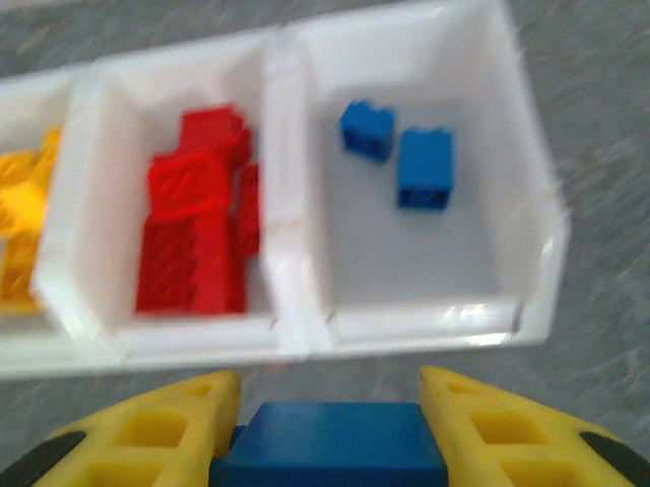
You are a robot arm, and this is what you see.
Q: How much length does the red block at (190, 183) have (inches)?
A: 2.0
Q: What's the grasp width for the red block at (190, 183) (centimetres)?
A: 3.5
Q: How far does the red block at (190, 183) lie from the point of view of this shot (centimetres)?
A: 23.5
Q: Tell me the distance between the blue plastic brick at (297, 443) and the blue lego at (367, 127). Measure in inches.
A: 8.2
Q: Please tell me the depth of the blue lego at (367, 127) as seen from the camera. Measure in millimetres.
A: 249
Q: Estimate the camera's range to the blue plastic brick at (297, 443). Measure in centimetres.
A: 7.4
